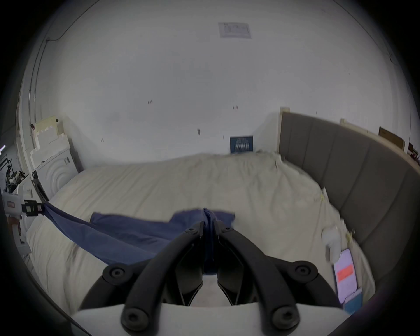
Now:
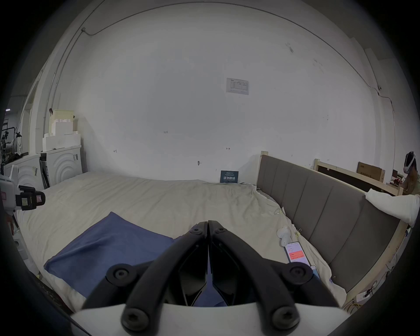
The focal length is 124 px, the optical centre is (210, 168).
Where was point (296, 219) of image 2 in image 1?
[346, 209]
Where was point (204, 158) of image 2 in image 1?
[206, 125]
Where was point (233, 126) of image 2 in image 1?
[237, 78]
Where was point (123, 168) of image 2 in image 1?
[114, 158]
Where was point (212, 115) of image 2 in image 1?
[207, 67]
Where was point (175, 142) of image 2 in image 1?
[165, 111]
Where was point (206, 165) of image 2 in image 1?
[209, 133]
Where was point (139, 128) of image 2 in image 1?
[120, 107]
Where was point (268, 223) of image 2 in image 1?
[309, 220]
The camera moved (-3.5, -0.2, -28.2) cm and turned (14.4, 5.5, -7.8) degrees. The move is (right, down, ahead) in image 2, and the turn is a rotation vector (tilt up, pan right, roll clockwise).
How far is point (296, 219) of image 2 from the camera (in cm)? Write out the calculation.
Same point in image 1: (346, 209)
Lens distortion: too large to triangulate
Depth ≈ 49.1 cm
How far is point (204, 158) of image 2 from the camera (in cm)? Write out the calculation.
Same point in image 1: (206, 125)
Lens distortion: small
With the camera's turn undone = (206, 125) rotated by (-14.4, -5.5, 7.8) degrees = (198, 157)
Disparity in x = 198 − 204 = -6 px, too small to triangulate
Depth ≈ 118.4 cm
